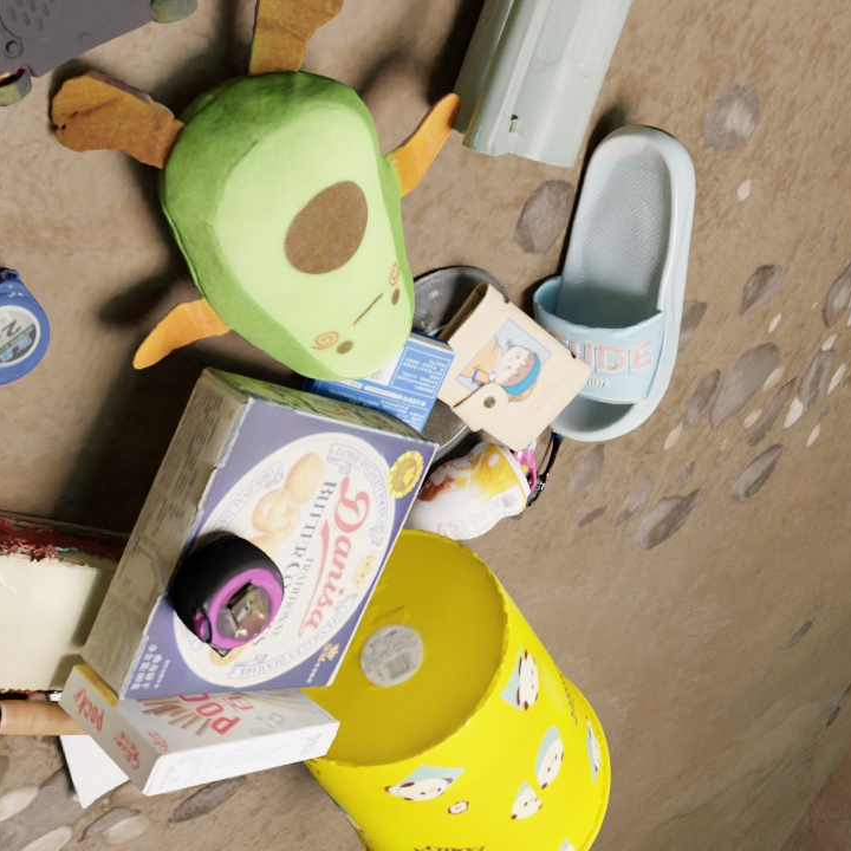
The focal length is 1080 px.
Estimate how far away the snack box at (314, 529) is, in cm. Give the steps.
Endpoints: (312, 392), (182, 696)
Real span ≈ 19.6 cm
Span in pixels = √((312 - 182)² + (696 - 392)²) = 331 px
Distance from the camera = focal length · real span / span in pixels = 1080 · 19.6 / 331 = 64.0 cm
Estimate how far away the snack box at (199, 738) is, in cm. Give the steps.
Endpoints: (59, 703), (337, 735)
Real span ≈ 16.5 cm
Span in pixels = √((337 - 59)² + (735 - 703)²) = 280 px
Distance from the camera = focal length · real span / span in pixels = 1080 · 16.5 / 280 = 63.6 cm
